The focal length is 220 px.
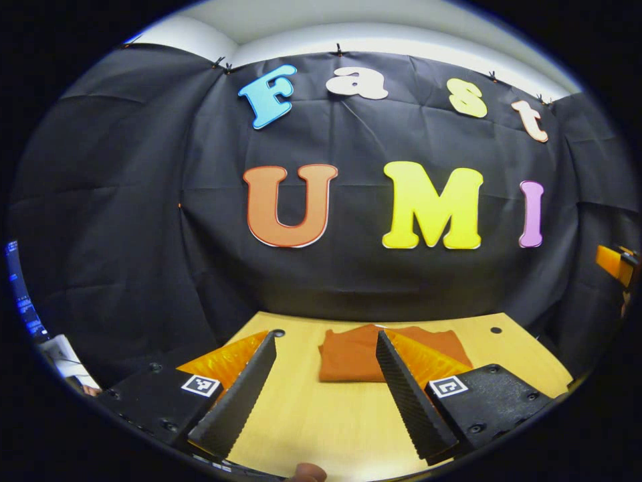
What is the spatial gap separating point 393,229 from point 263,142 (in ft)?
1.879

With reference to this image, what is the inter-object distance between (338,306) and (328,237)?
282mm

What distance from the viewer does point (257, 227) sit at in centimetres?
70.3

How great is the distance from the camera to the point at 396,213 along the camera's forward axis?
63.2 centimetres

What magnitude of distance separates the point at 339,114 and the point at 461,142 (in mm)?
449

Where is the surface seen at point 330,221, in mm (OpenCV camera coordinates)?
(30, -68, 669)

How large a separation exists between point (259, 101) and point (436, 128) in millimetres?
681

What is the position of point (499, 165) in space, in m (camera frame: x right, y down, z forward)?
(0.663, -0.332, 0.547)

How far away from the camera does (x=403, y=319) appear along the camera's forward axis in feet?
2.295

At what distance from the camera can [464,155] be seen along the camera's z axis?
0.567 metres

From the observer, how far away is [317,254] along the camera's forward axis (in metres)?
0.687

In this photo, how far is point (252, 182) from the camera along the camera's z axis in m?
0.691

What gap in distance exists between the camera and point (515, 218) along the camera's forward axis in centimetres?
56.1

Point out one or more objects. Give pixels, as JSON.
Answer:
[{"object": "wooden table", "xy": [320, 422]}, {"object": "orange garment", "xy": [350, 353]}]

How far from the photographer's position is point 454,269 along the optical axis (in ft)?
2.067
